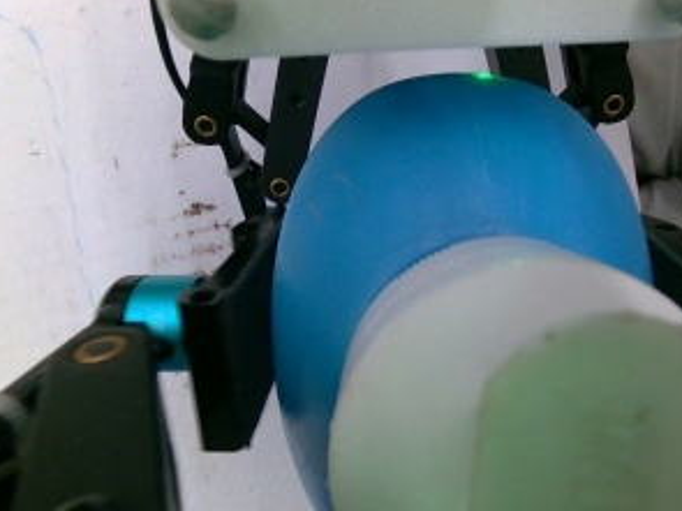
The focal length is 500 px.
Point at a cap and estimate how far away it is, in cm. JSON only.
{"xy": [530, 382], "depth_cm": 5.1}
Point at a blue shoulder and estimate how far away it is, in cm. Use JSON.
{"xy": [449, 176], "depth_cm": 7.6}
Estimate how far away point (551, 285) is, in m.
0.055
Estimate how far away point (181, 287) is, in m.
0.087
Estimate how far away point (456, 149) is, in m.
0.078
